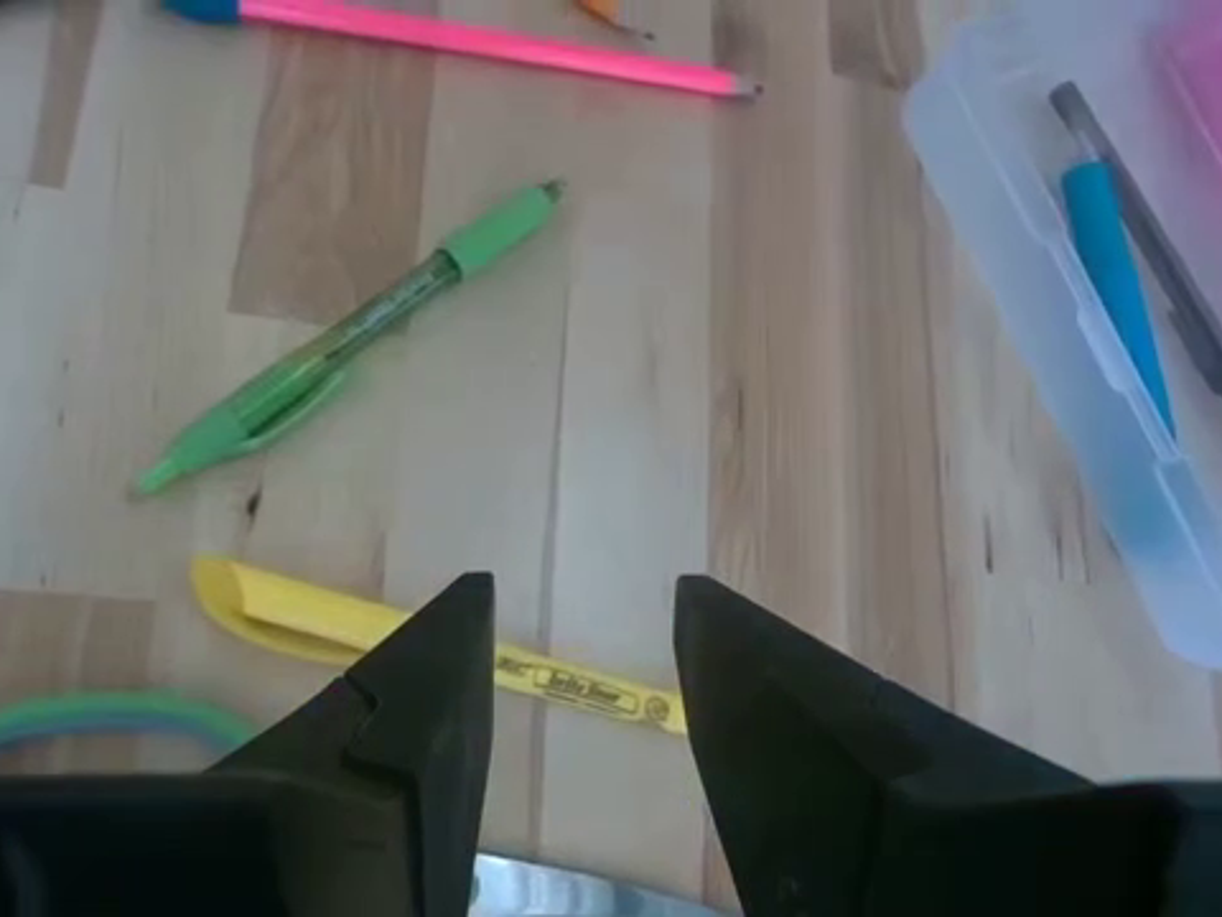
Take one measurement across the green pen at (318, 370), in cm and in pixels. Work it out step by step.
Physical size ≈ 13.5 cm
Edges: (146, 495), (561, 195)
Size in pixels = √((561 - 146)² + (495 - 195)²) = 512 px
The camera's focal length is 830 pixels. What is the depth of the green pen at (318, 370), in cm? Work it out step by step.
Distance = focal length · physical size / size in pixels = 830 · 13.5 / 512 = 21.9 cm
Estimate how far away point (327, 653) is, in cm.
19.5
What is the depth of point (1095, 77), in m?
0.29
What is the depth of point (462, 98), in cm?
23.9
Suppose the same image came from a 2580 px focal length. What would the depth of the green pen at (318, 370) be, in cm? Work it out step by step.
Distance = focal length · physical size / size in pixels = 2580 · 13.5 / 512 = 68.0 cm
